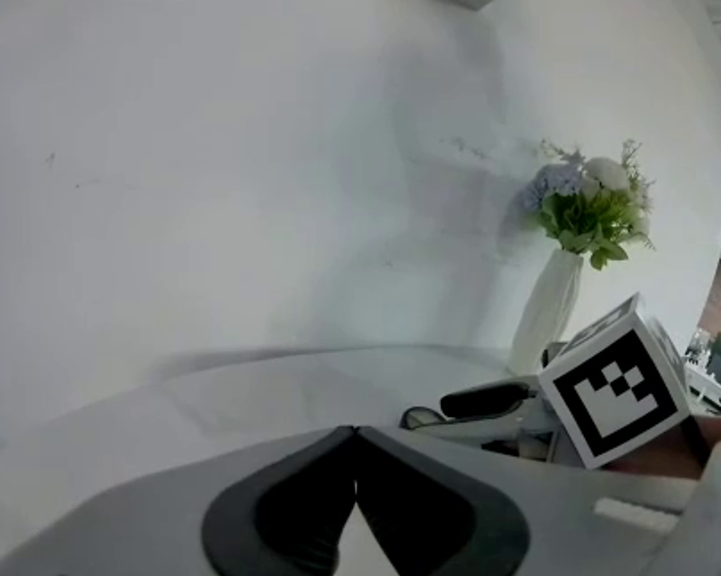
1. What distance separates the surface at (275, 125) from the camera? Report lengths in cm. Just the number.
28.9
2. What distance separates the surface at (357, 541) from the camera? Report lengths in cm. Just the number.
13.8
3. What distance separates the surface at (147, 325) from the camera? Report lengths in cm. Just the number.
32.0
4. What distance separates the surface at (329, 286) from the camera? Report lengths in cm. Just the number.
36.9
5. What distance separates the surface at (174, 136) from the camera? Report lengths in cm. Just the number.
26.2
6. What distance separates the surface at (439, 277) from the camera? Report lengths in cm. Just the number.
40.7
